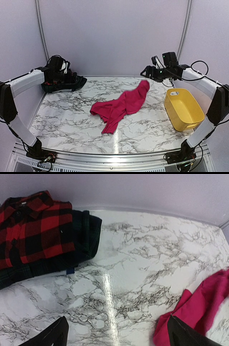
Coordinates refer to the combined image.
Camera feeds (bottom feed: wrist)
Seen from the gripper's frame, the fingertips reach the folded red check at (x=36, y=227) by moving 16.1 cm left, 6.7 cm up and 14.4 cm forward.
